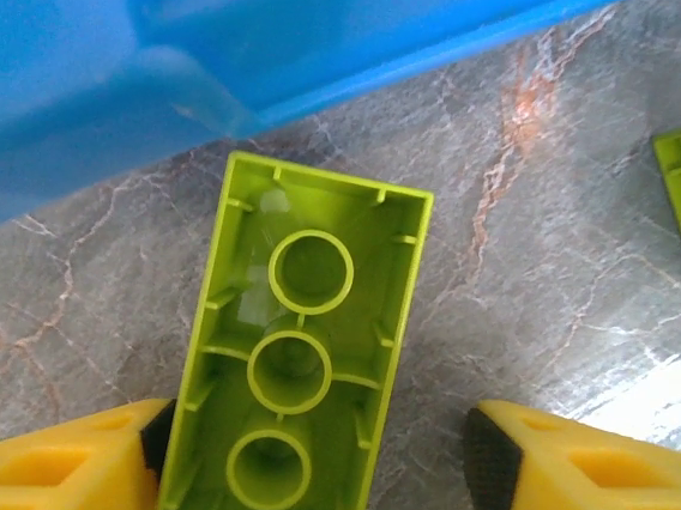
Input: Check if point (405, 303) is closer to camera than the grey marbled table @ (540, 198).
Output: yes
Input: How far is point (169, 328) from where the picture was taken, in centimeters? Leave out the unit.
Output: 9.3
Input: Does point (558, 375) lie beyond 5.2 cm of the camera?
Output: yes
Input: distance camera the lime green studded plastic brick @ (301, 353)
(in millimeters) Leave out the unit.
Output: 87
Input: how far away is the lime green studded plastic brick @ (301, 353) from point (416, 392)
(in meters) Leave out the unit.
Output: 0.026
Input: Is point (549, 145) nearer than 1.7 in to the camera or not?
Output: no
